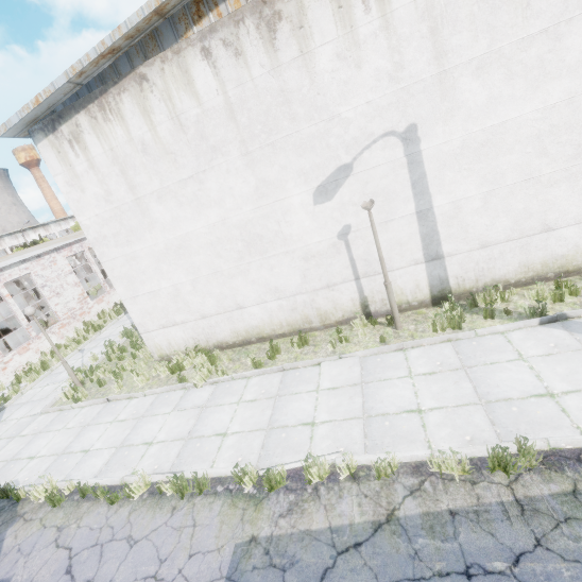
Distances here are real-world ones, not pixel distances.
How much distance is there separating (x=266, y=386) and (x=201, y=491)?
2950mm

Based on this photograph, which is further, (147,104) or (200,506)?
(147,104)

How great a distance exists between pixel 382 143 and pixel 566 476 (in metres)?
6.91

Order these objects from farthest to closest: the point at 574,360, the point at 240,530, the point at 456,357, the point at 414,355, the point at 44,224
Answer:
the point at 44,224, the point at 414,355, the point at 456,357, the point at 574,360, the point at 240,530

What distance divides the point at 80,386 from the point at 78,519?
6.44 m

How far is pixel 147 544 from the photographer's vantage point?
535 centimetres

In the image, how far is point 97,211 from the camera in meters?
9.79

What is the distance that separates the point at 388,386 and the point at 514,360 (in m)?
2.35

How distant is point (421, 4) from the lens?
7009 mm

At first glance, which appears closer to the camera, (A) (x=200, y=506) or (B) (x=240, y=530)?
(B) (x=240, y=530)

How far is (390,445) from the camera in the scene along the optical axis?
571cm

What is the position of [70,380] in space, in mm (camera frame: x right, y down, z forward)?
(-8456, 3444, 12432)

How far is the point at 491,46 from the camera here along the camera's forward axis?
7.12 metres

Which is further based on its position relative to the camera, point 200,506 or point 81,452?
point 81,452

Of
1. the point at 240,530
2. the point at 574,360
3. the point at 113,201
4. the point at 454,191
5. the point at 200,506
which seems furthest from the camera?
the point at 113,201

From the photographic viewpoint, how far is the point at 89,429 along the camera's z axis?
9.20m

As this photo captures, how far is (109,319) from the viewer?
66.0 ft

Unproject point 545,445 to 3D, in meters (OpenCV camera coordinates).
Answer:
(3.49, 2.14, 4.85)

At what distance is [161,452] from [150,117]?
8.14 meters

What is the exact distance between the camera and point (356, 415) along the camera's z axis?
21.5 feet

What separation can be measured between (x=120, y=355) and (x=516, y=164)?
45.9ft

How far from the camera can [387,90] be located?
764cm

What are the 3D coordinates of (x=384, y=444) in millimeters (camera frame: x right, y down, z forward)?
(1563, 2594, 5763)
